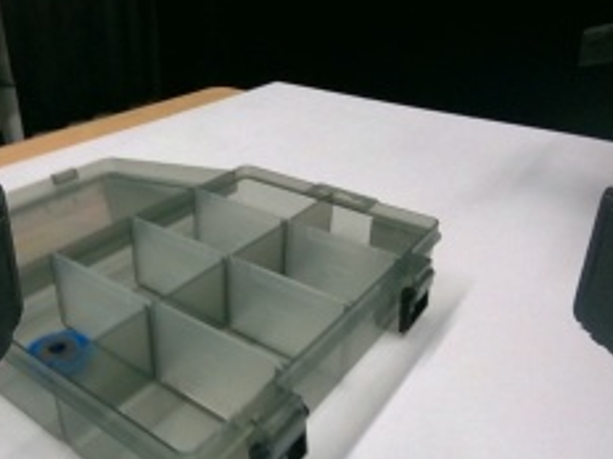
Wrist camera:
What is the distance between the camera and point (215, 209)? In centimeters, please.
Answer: The distance from the camera to point (215, 209) is 32.4 centimeters.
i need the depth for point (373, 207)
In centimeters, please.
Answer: Relative to the camera, point (373, 207) sits at a depth of 32.8 centimeters.
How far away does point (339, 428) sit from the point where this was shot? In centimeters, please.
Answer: Along the camera's viewing axis, point (339, 428) is 22.9 centimeters out.
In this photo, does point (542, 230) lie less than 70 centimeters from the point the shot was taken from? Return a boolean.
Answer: true
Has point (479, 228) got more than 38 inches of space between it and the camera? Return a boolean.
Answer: false
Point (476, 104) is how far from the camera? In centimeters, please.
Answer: The z-distance from the camera to point (476, 104) is 97.8 centimeters.
